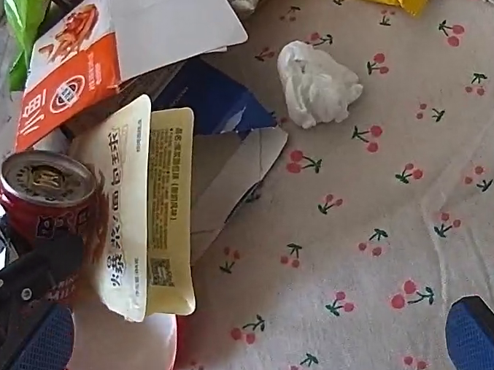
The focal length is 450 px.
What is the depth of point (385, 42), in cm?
22.8
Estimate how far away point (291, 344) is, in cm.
19.1
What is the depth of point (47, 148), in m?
0.215
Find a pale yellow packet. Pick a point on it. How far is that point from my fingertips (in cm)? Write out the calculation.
Where the fingertips would meet: pixel (265, 297), depth ≈ 12.9 cm
Pale yellow packet: pixel (171, 129), depth ≈ 19.1 cm
Ahead = object depth − fingertip depth = 19.1 − 12.9 = 6.2 cm
Right of the fingertips ≈ -4.0 cm
Down from the fingertips ≈ -5.6 cm
Distance = √(ahead² + right² + down²) = √(6.2² + (-4.0)² + (-5.6)²) = 9.3 cm
